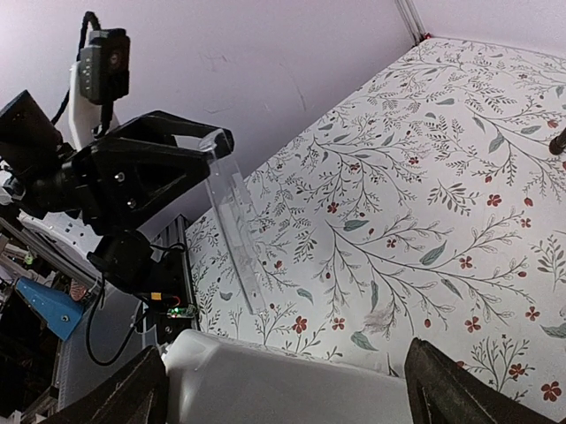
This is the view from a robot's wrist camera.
- What is the range offset of the surface at (x=546, y=193) behind the surface at (x=512, y=304)?
[1] 28.0 centimetres
[2] 13.4 centimetres
[3] 6.4 centimetres
[4] 3.1 centimetres
- [4] 3.1 centimetres
- How far back from the lens is the surface at (x=362, y=393)?
[1] 19.4 centimetres
[2] 9.0 centimetres
[3] 13.2 centimetres
[4] 6.1 centimetres
- [3] 13.2 centimetres
- Now find how far the surface at (x=359, y=397) is from the surface at (x=546, y=193).
[1] 16.9 centimetres
[2] 27.6 centimetres
- [2] 27.6 centimetres
- Work out how far the surface at (x=359, y=397) is from the camera's viewpoint.
[1] 60.6 centimetres
[2] 28.1 centimetres
[3] 130.9 centimetres
[4] 13.0 centimetres
- [4] 13.0 centimetres
- Where along the depth axis is the surface at (x=234, y=304), counting from the camera?
[1] 38.8 centimetres
[2] 106.9 centimetres
[3] 64.4 centimetres
- [1] 38.8 centimetres
- Tell me if the surface at (x=183, y=258) is nearer to the camera than 21 centimetres.
[1] Yes
[2] No
- [2] No
